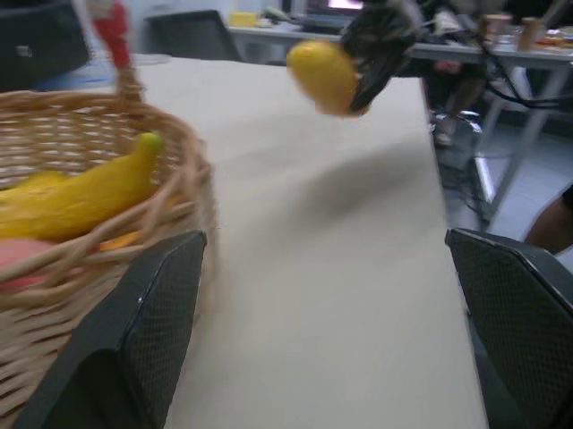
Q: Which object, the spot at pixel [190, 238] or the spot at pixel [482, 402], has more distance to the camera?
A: The spot at pixel [482, 402]
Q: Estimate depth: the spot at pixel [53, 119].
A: About 26.3 cm
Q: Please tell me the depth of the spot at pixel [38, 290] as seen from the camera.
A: About 10.5 cm
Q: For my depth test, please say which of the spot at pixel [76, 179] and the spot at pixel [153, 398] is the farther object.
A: The spot at pixel [76, 179]
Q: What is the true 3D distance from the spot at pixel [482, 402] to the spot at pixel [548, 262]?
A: About 16.2 cm
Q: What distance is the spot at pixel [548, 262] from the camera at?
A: About 7.0 cm
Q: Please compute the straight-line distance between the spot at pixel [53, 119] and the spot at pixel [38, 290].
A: About 21.0 cm
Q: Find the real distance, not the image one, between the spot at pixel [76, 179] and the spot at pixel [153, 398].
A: About 21.1 cm
